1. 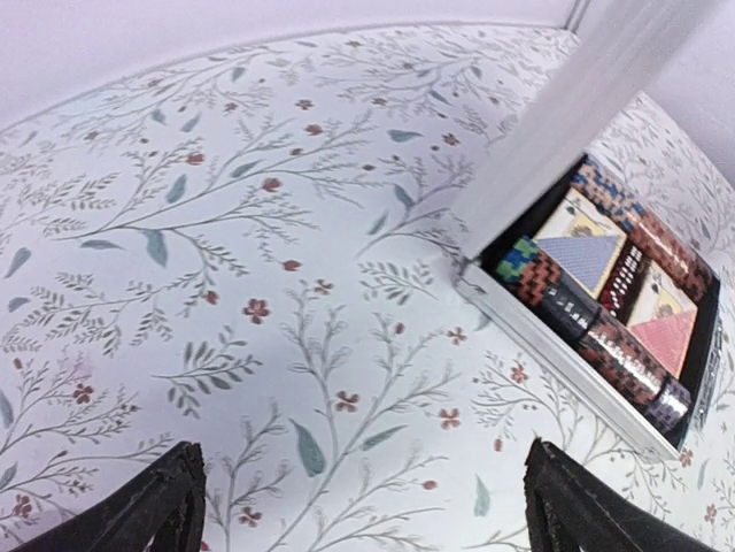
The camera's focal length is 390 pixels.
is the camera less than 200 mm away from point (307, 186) No
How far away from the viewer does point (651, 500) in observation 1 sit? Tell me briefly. 197 mm or so.
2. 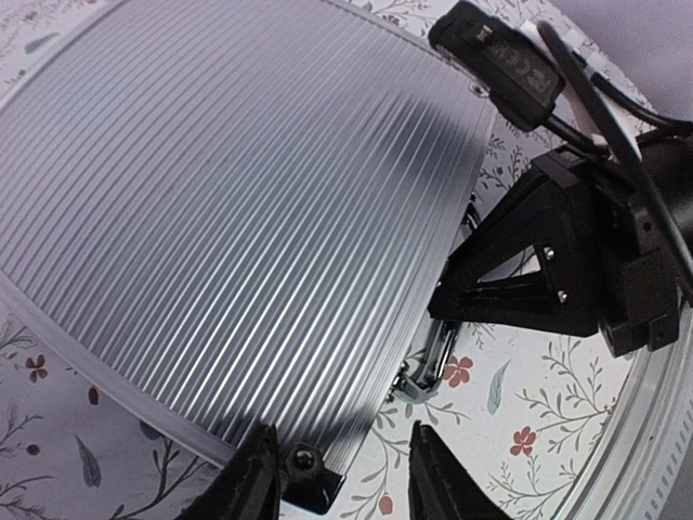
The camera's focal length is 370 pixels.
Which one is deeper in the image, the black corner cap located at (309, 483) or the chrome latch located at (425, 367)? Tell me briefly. The chrome latch is more distant.
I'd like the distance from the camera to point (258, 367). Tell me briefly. Close to 102 mm.
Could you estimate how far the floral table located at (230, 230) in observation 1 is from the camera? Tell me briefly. 268 mm, roughly.
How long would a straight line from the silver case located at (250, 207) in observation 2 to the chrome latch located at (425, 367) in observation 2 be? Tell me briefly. About 117 mm apart.
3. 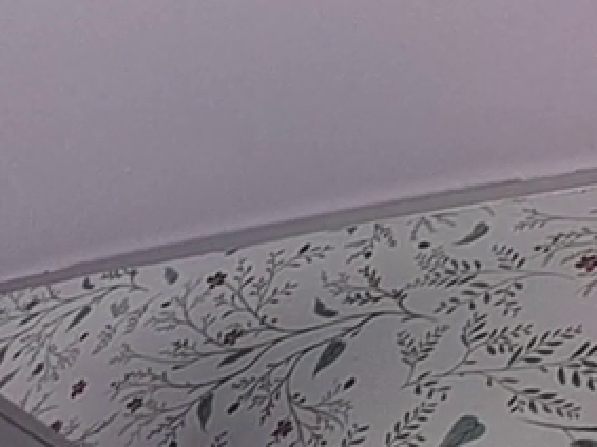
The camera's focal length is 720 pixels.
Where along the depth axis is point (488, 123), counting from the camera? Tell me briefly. It's 519 mm away.
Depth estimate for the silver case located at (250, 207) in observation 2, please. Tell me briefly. Somewhere near 117 mm.
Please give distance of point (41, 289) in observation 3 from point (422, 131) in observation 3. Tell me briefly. Looks like 426 mm.
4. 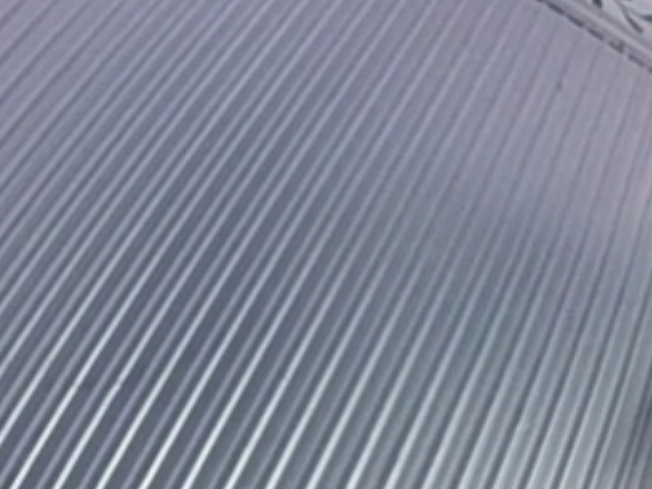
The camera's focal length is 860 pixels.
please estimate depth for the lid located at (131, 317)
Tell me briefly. Around 114 mm.
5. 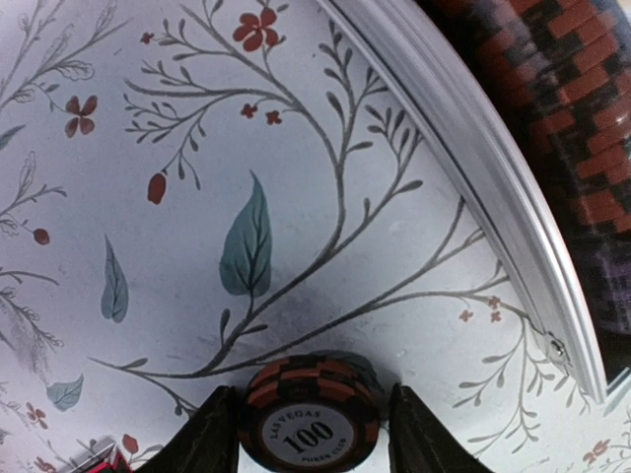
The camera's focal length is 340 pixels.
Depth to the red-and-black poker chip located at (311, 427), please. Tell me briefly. Somewhere near 80 mm.
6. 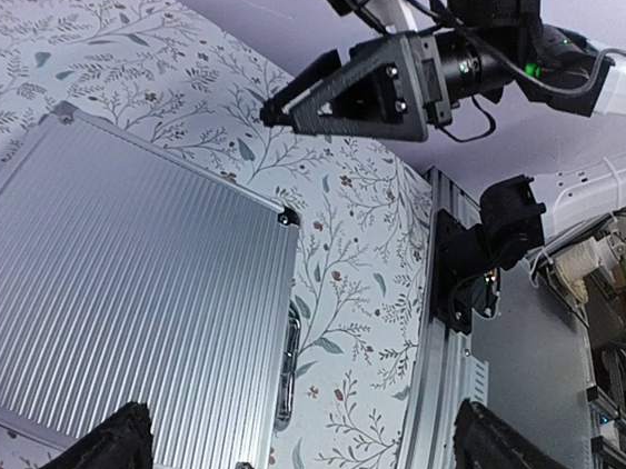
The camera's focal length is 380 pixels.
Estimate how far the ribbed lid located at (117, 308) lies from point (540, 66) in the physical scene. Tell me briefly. ~331 mm
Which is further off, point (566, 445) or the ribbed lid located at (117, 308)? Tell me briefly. Probably point (566, 445).
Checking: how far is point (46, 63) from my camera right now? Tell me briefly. The camera is 299 mm from point (46, 63).
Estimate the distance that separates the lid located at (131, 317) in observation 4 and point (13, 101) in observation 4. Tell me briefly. Roughly 40 mm in a straight line.
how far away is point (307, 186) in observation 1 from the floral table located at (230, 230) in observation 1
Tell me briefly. roughly 69 mm
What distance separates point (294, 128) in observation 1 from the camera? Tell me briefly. Roughly 329 mm.
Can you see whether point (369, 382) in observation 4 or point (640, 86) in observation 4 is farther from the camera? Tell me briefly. Point (640, 86) in observation 4 is further.
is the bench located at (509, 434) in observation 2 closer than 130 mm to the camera No
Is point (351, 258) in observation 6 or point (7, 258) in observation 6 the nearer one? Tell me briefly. Pretty sure it's point (7, 258) in observation 6.
